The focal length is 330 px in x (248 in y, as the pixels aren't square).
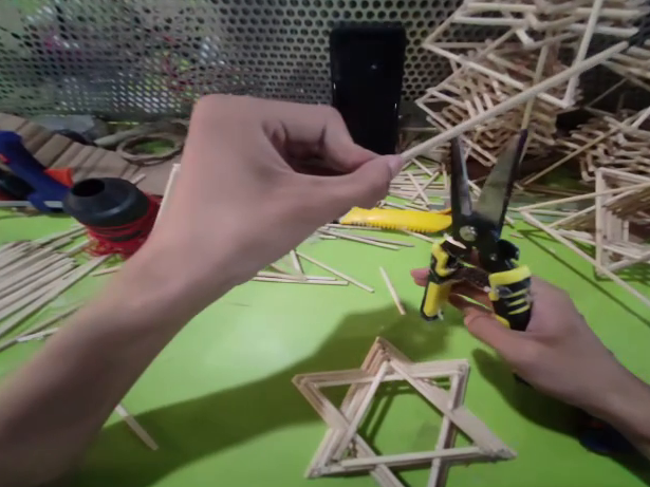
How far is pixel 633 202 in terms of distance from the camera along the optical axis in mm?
309

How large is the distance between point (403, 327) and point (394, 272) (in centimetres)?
7.1

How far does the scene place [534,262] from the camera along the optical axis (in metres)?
0.312

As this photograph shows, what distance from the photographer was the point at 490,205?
161 millimetres

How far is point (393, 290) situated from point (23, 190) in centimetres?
41.0

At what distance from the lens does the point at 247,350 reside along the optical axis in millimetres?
278

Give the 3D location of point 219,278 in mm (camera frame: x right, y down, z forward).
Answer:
(-37, 17, 122)

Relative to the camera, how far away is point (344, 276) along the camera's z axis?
0.319 m

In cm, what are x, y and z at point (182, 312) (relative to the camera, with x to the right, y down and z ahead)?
(-5.4, 3.5, 12.8)

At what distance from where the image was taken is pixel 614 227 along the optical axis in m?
0.305

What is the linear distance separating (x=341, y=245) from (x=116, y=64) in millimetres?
603

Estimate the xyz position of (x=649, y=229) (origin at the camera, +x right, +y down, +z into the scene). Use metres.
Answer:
(0.353, -0.021, 0.332)

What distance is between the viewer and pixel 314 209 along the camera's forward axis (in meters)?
0.130

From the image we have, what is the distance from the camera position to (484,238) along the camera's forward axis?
171 mm

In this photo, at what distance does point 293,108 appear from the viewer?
134mm
